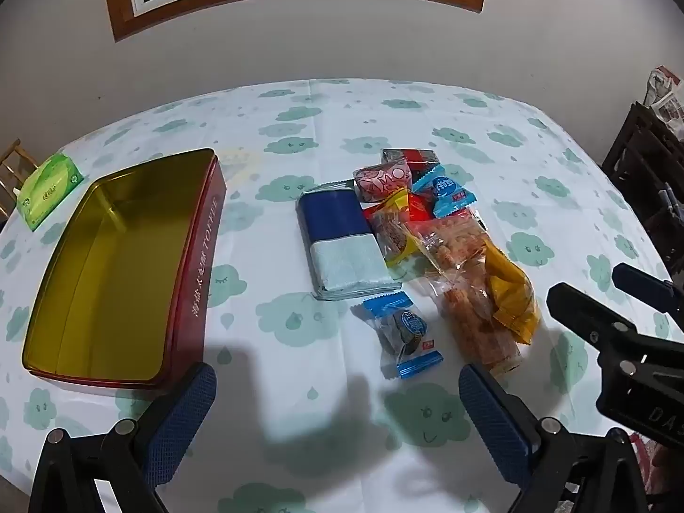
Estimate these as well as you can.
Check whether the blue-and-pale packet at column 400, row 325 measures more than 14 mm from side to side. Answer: Yes.
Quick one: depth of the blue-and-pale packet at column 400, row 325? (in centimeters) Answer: 18.8
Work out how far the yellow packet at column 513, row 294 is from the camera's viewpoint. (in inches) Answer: 7.1
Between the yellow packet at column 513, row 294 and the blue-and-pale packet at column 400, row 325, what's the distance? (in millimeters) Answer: 86
